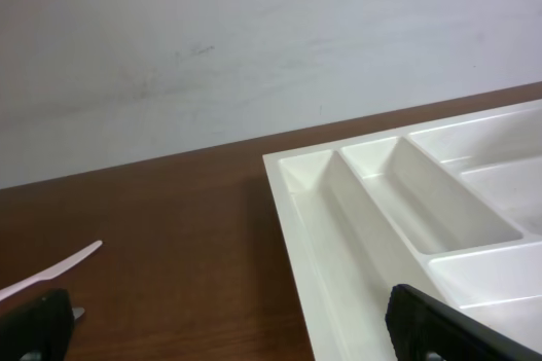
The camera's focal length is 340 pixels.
how far r the fingers from the white plastic five-compartment cutlery tray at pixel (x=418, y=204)
[cm]
=> Approximately 33.9 centimeters.
